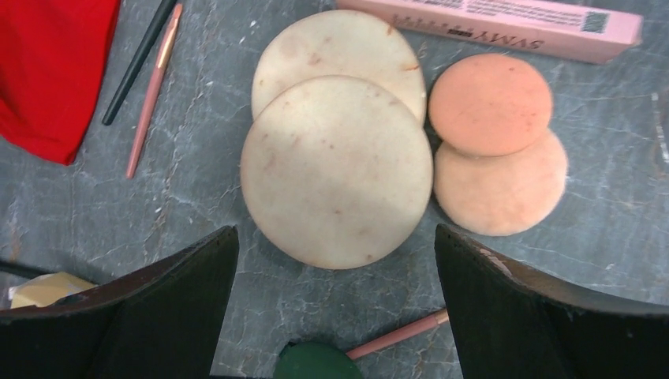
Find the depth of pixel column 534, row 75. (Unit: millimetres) 152 mm
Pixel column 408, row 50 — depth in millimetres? 160 mm
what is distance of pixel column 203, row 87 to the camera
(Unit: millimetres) 192 mm
